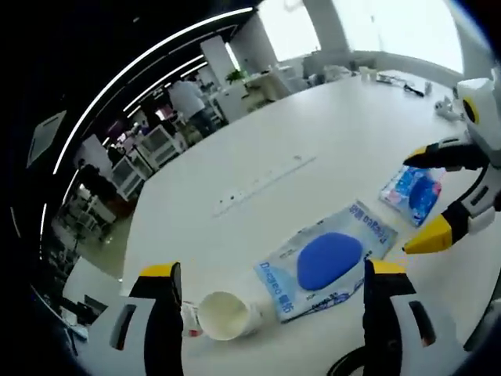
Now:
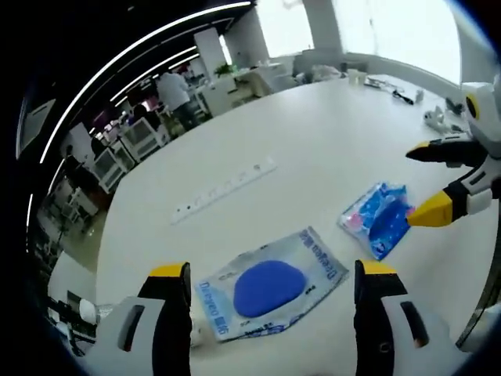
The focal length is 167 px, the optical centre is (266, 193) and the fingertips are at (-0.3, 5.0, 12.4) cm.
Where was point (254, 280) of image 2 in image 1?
[314, 253]
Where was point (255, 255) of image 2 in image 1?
[313, 230]
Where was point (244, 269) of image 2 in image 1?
[304, 244]
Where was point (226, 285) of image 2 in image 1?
[287, 262]
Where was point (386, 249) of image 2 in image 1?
[422, 217]
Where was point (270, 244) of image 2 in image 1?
[325, 219]
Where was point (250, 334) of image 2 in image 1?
[316, 308]
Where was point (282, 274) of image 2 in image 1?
[341, 244]
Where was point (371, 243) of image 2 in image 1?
[411, 210]
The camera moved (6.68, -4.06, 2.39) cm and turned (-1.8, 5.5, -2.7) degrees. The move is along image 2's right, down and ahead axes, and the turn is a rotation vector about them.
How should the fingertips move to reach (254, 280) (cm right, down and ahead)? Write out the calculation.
In image 1: (314, 253)
Lens distortion: too large to triangulate
Estimated depth ≈ 22.3 cm
Right of the camera ≈ -1.9 cm
Down from the camera ≈ 12.8 cm
Offset = (right, down, depth) − fingertips = (-1.9, 12.8, 22.3) − (-0.3, 5.0, 12.4) = (-1.6, 7.8, 9.9) cm
Would closing now pinch that exact spot? no
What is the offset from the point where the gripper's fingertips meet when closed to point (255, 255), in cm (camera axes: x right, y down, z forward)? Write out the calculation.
In image 1: (313, 230)
Lens distortion: too large to triangulate
Estimated depth ≈ 24.7 cm
Right of the camera ≈ -1.7 cm
Down from the camera ≈ 9.7 cm
Offset = (right, down, depth) − fingertips = (-1.7, 9.7, 24.7) − (-0.3, 5.0, 12.4) = (-1.4, 4.7, 12.3) cm
Would closing now pinch that exact spot? no
